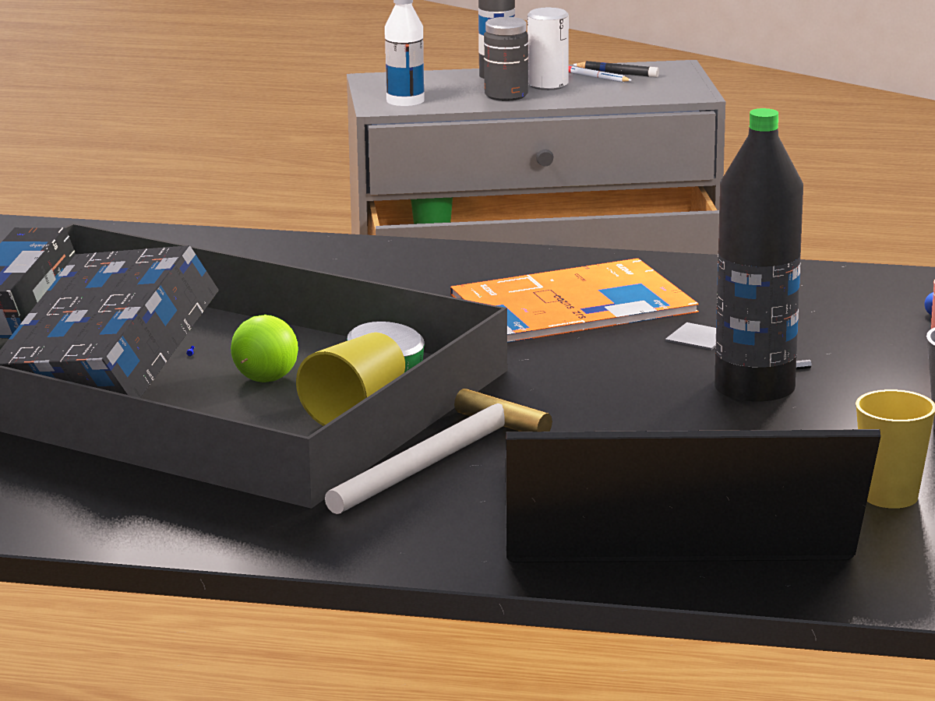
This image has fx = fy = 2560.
Not the pixel distance, the real one: how far is the box at [29, 270] from the tile at [694, 336]? Roughly is fine. Close to 0.8 meters.
What's the depth of the cup at [347, 375] in this frame? Roughly is fine. Close to 2.8 meters.
What's the distance to the tile at [694, 336] from the camera position? Roughly is fine. Looks like 2.9 meters.
how far past the spot at [666, 304] is the spot at [331, 618], depth-wise
Roughly is fine. That's about 0.9 meters.
From the camera, how far is the spot at [674, 267]? Roughly is fine. The depth is 3.1 meters.
